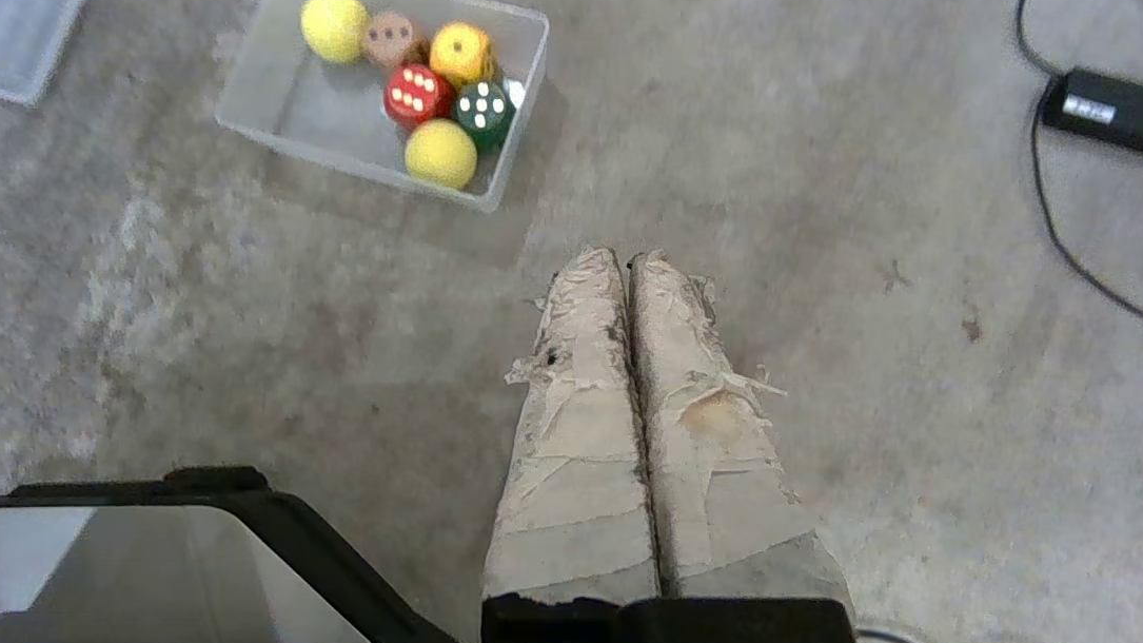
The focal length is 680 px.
The red die near [413, 93] measures 6.1 cm across.
The distance between the lens and the black power adapter is 59.8 cm.
Measured from the camera, the green die near [484, 114] is 60.9 cm away.
The ball is at a depth of 62.7 cm.
